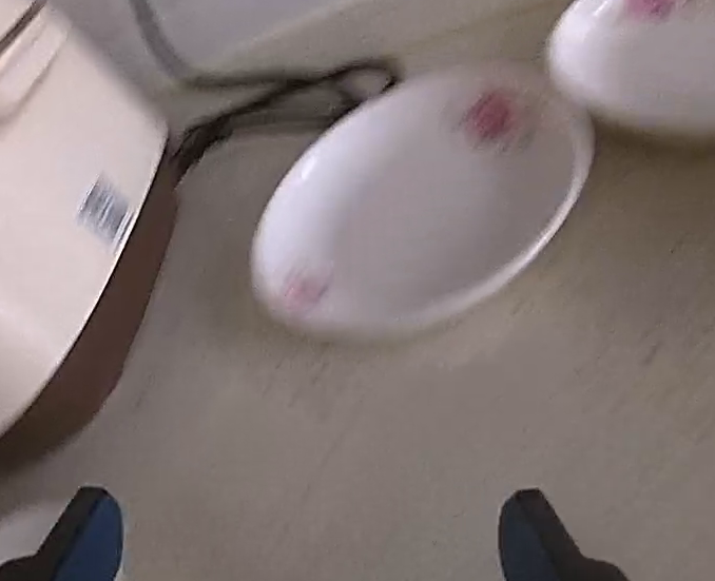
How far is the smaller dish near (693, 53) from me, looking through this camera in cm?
Around 26.7 centimetres.
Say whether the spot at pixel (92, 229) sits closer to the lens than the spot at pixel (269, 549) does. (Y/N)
N.
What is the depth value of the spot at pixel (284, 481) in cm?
Around 23.0 centimetres.
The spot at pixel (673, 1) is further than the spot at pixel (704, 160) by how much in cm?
Around 5.8 centimetres.
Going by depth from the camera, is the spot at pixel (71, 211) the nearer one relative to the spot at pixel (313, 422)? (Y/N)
N.
